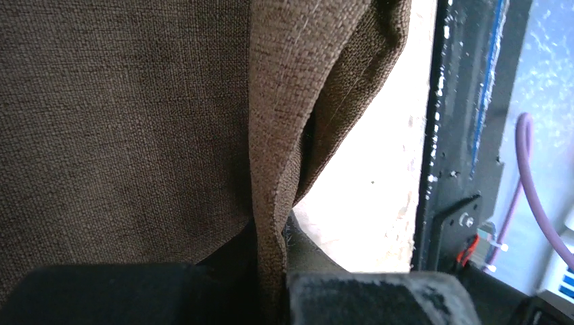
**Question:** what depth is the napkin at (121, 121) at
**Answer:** about 0.101 m

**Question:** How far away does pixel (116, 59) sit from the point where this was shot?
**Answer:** about 0.095 m

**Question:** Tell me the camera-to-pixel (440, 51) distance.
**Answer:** about 0.197 m

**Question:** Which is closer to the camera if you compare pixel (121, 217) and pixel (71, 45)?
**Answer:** pixel (71, 45)

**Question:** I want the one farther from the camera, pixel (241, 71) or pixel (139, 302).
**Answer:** pixel (241, 71)

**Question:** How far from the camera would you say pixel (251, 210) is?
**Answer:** about 0.141 m

